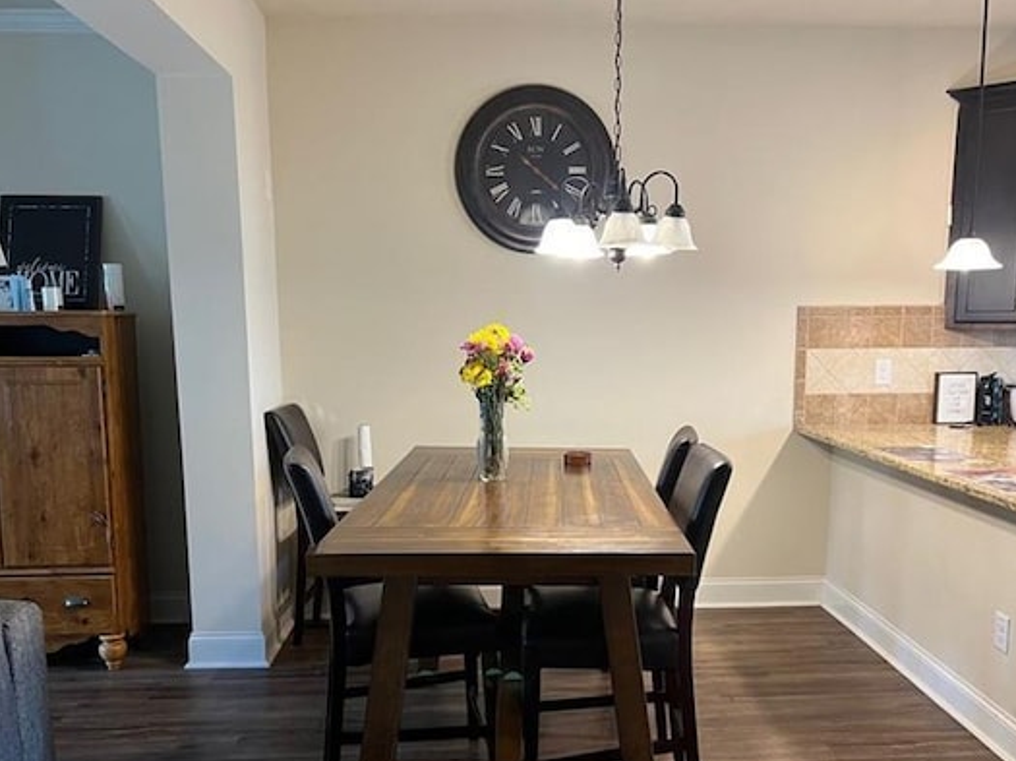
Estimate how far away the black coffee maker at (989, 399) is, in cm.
386.5
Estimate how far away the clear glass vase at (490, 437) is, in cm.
277.7
